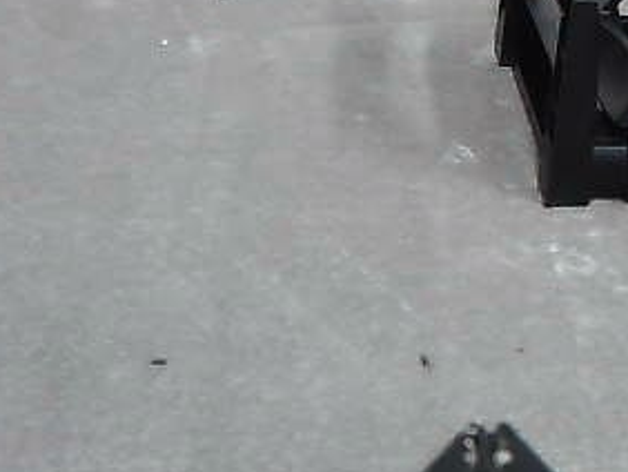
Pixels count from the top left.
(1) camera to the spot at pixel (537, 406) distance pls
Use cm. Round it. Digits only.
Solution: 27
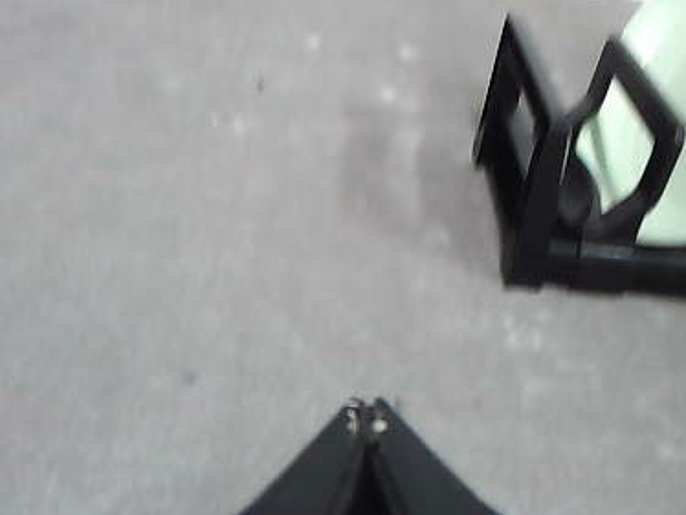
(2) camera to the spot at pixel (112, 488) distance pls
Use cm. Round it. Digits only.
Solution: 25
